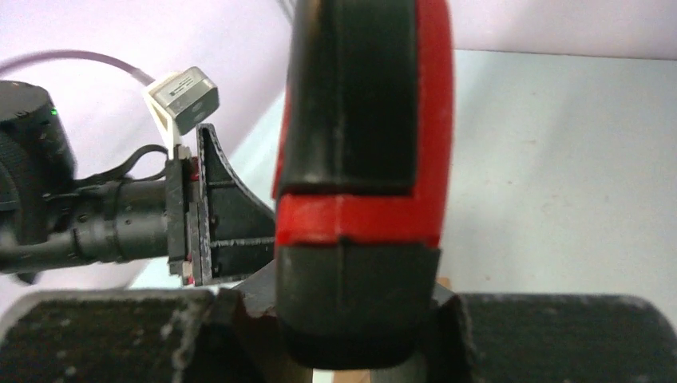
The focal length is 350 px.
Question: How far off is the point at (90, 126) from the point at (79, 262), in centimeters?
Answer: 45.5

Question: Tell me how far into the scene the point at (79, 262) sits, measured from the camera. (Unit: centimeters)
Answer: 22.3

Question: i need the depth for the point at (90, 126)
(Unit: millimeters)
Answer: 570

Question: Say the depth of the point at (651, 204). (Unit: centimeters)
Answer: 37.7

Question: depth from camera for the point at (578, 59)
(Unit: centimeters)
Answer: 51.9

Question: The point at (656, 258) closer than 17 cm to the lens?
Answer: No.

